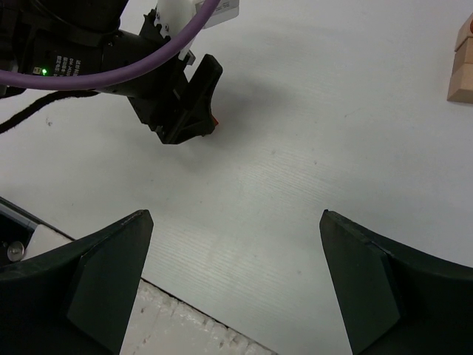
The lateral correction needed for the block at (x=460, y=92) is to the right.
Ignoring sideways offset, the block at (x=460, y=92) is ahead of the fingertips along the gripper's pointing direction by 189mm.
